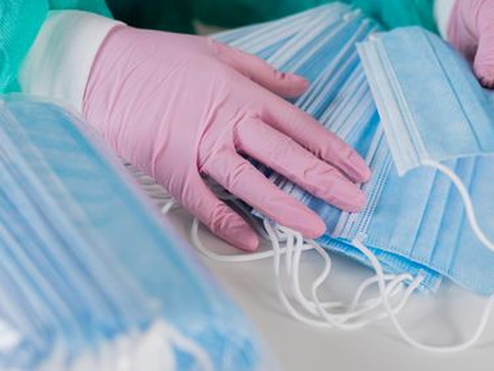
What is the depth value of the white cuff on sleeve at (64, 55)? (Unit: centimeters) Reply in plain English.
=> It's about 75.1 cm away.
Give the depth of the pink latex glove at (215, 129) relative to the camera. (Unit: centimeters) Reply in plain English.
=> Around 71.7 cm.
distance from camera to the spot at pixel (165, 168)? (Unit: centimeters) Reply in plain English.
=> It's roughly 71.8 cm from the lens.
How far is the pink latex glove at (215, 129) located from the white cuff on sleeve at (64, 55)? (Unit: centimeters) Reply in plain English.
=> It comes to 11.5 cm.
